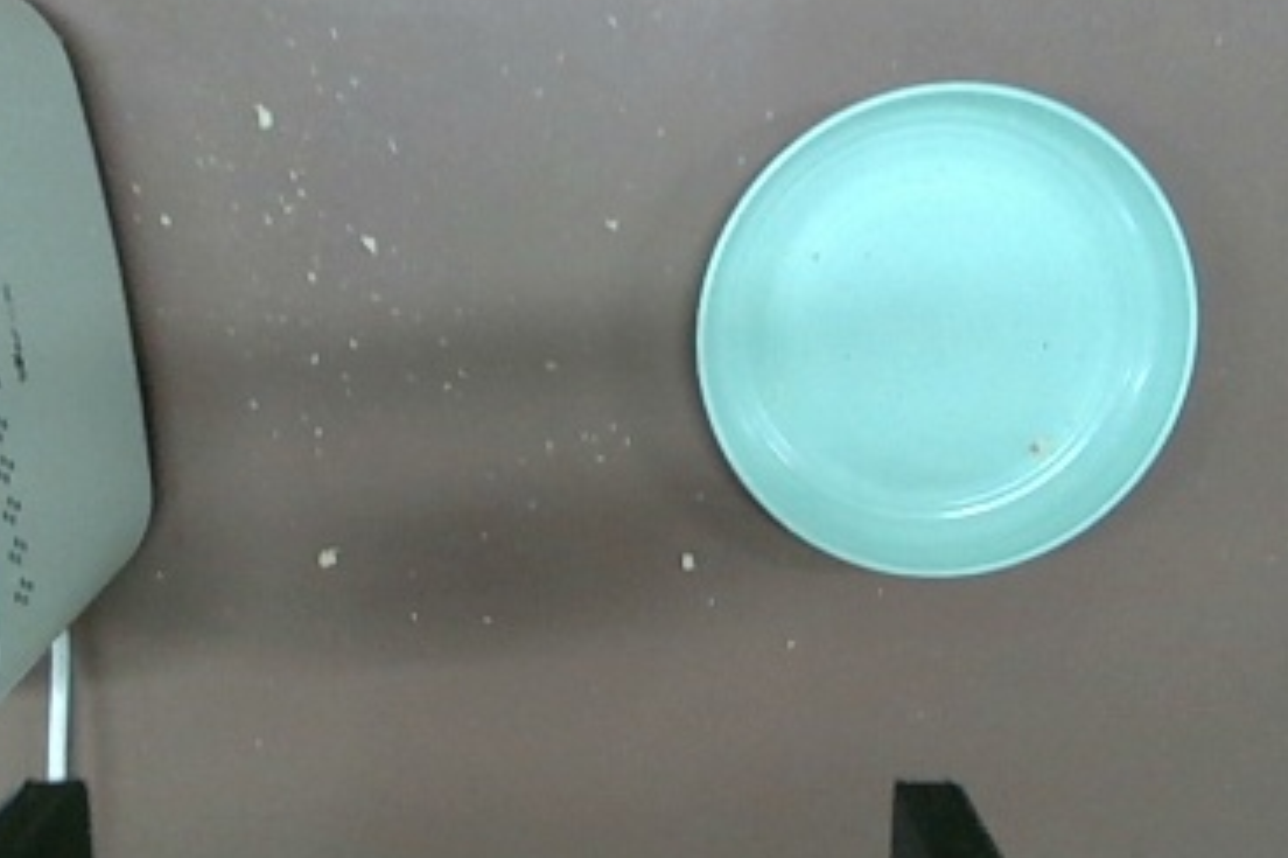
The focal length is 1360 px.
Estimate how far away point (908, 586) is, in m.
0.576
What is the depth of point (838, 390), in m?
0.555
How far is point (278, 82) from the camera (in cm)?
53.8
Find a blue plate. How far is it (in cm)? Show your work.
Position in the image: (946, 323)
Edges: (698, 330), (1195, 330)
Size in pixels = 1195 - 698 = 497 px
Physical size: about 19.9 cm
Depth = focal length * physical size / size in pixels = 1360 * 19.9 / 497 = 54.5 cm
